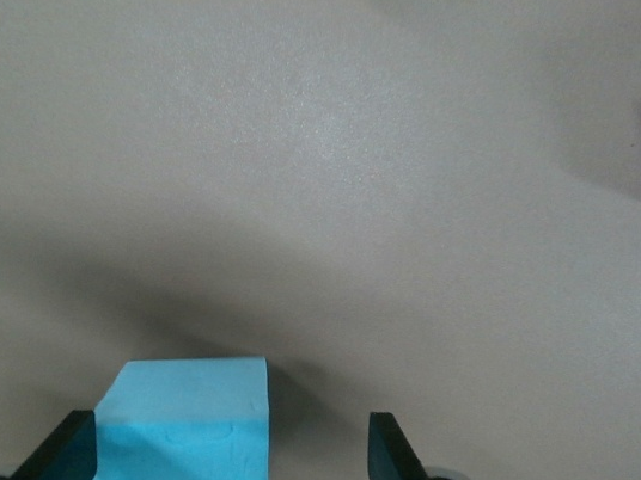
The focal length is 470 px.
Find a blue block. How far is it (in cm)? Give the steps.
Pixel: (183, 436)
Edges: (98, 443), (268, 443)
Size in pixels = 268 - 98 = 170 px
True size ≈ 5.3 cm
Distance from the camera = focal length · true size / size in pixels = 470 · 5.3 / 170 = 14.7 cm
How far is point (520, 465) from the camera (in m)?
0.215
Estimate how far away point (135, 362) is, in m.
0.198
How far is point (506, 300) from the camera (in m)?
0.205
